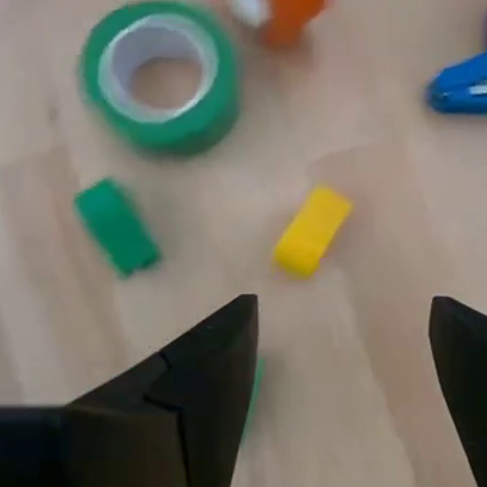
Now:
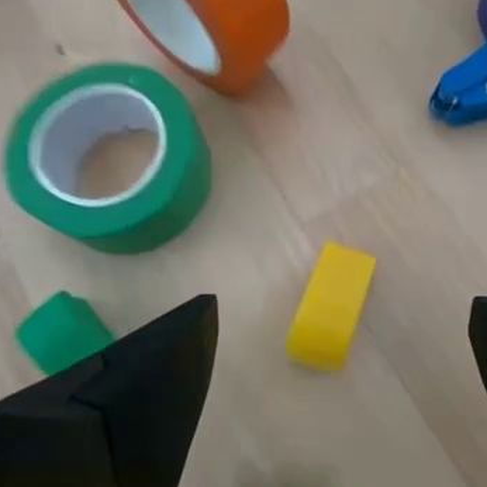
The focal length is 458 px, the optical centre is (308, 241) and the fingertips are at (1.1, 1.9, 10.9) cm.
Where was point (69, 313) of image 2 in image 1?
[113, 196]
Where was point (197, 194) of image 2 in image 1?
[225, 125]
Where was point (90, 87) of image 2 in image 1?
[157, 19]
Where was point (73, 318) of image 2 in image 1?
[116, 201]
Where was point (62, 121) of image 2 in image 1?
[129, 42]
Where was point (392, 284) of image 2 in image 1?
[361, 226]
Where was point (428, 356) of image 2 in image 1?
[374, 286]
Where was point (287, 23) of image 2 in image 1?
out of view
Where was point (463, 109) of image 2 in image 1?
[449, 102]
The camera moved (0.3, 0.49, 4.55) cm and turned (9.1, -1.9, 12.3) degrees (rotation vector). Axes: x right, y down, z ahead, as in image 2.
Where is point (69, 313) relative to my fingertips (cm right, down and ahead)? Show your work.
Match in image 1: (113, 196)
Lens distortion: small
Corrected for the turn = (113, 196) rotated by (-9.1, 1.9, -12.3) degrees = (133, 309)
Shift in x = 133 - 69 = 64 px
Pixels from centre = 133 - 308 = -175 px
Depth = (focal length * move right - pixels from centre * move ahead) / shift = (458 * 0.3 - (-175) * 4.55) / 64 = (137.4 - (-796.25)) / 64 = 933.65 / 64 = 14.6 cm
Right of the camera = (x - centre x) * depth / focal length = (69 - 308) * 14.6 / 458 = -7.6 cm
Down from the camera = (y - centre y) * depth / focal length = (313 - 241) * 14.6 / 458 = 2.3 cm
From the fingertips = (right, down, depth) - fingertips = (-7.6, 2.3, 14.6) - (1.1, 1.9, 10.9) = (-8.7, 0.4, 3.7) cm
If I closed now, would that point be between the fingertips? no
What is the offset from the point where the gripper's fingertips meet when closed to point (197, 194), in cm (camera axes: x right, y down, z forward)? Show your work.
Match in image 1: (225, 125)
Lens distortion: small
Corrected for the turn = (225, 125) rotated by (-9.1, 1.9, -12.3) degrees = (228, 218)
Shift in x = 228 - 197 = 31 px
Pixels from centre = 228 - 308 = -80 px
Depth = (focal length * move right - pixels from centre * move ahead) / shift = (458 * 0.3 - (-80) * 4.55) / 31 = (137.4 - (-364)) / 31 = 501.4 / 31 = 16.2 cm
Right of the camera = (x - centre x) * depth / focal length = (197 - 308) * 16.2 / 458 = -3.9 cm
Down from the camera = (y - centre y) * depth / focal length = (194 - 241) * 16.2 / 458 = -1.7 cm
From the fingertips = (right, down, depth) - fingertips = (-3.9, -1.7, 16.2) - (1.1, 1.9, 10.9) = (-5.0, -3.6, 5.3) cm
If I closed now, would that point be between the fingertips? no
